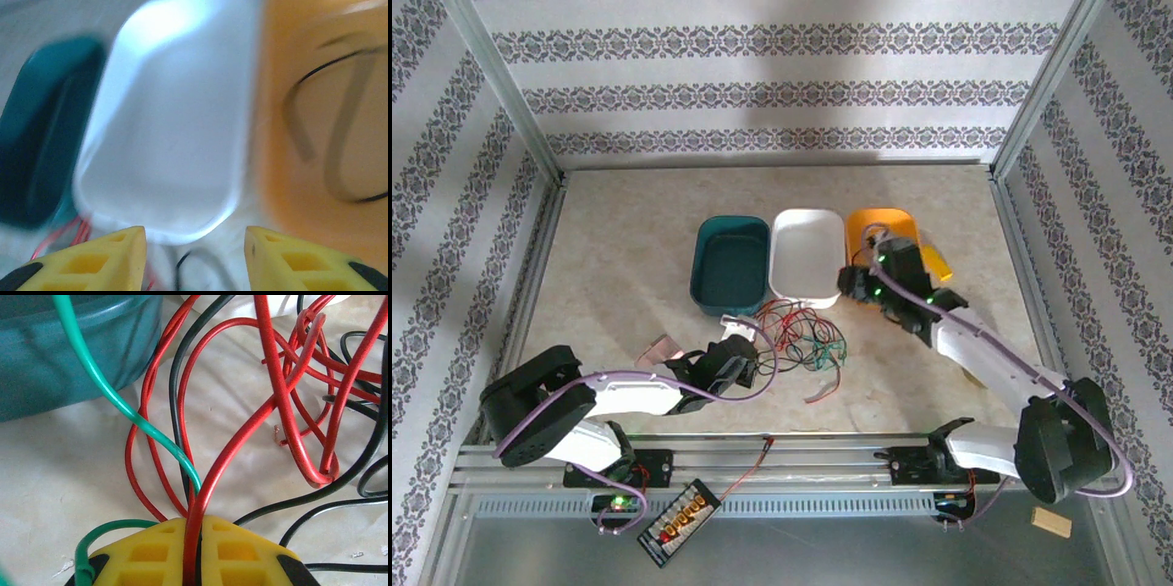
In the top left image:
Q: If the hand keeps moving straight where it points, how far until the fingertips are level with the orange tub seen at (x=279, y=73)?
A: 18.6 cm
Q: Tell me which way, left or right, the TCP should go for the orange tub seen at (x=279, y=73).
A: Right
